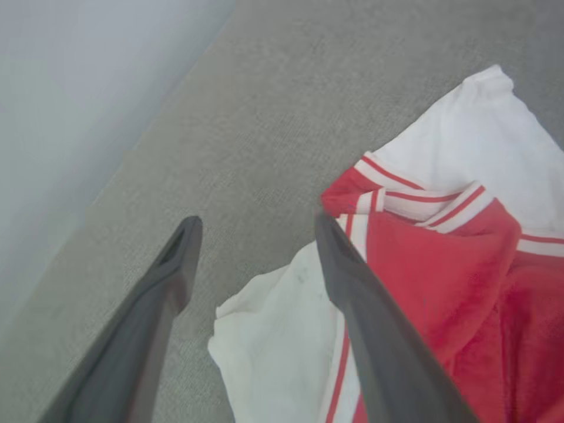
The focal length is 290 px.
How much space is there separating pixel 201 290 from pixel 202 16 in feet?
1.250

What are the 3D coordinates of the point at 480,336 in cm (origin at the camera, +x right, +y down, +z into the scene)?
(13.1, 8.3, 19.1)

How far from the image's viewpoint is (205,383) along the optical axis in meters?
0.204

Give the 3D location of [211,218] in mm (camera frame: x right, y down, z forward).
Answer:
(-59, 6, 234)

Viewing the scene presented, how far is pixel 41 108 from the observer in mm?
300

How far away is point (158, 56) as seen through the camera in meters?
0.376

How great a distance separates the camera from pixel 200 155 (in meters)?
0.252

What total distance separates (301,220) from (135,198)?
0.494ft

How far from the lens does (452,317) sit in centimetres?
18.9

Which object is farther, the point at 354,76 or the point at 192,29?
the point at 192,29

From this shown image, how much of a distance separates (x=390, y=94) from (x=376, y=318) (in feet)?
0.747

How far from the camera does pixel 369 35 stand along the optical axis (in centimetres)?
26.3

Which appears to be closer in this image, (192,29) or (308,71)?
(308,71)

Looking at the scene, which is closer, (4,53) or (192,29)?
(4,53)

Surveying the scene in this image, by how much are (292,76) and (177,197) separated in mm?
153

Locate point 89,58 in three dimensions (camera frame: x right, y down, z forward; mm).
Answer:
(-221, -176, 307)

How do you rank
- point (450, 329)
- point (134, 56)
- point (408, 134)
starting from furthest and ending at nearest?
point (134, 56) > point (408, 134) > point (450, 329)

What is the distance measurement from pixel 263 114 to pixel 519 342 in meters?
0.255

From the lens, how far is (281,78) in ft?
0.862

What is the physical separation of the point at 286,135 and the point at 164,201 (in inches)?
4.75

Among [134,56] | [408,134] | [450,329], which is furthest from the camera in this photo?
[134,56]

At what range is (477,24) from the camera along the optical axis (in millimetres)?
255

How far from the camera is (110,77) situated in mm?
341
